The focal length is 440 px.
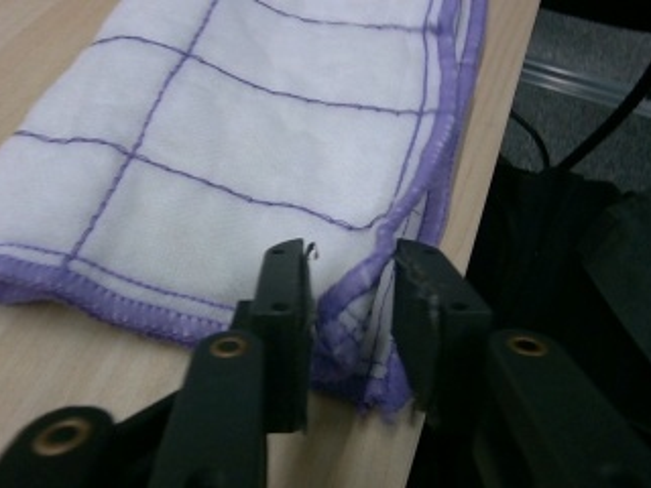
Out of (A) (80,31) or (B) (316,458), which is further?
(A) (80,31)

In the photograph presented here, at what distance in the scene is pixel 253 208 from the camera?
13.3cm

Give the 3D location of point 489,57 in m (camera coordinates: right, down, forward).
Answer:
(0.067, -0.076, 0.182)

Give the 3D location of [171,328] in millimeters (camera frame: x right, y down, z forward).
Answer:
(-40, 22, 114)

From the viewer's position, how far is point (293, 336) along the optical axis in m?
0.071

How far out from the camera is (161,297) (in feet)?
0.386

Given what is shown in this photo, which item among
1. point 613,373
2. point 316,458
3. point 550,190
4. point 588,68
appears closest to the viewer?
point 316,458

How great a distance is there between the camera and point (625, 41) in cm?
122.3

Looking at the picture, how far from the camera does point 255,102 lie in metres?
0.150

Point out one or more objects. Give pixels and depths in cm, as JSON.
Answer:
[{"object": "cloth", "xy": [218, 143], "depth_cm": 13.9}]

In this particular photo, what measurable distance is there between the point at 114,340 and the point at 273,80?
10.1 cm

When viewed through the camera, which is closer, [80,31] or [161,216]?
[161,216]

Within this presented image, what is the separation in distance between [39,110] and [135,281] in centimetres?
6.5

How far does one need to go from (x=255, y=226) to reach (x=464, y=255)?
0.063m

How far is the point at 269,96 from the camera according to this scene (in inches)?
6.02

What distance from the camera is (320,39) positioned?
170 mm

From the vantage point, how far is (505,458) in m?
0.064

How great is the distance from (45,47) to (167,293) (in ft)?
0.405
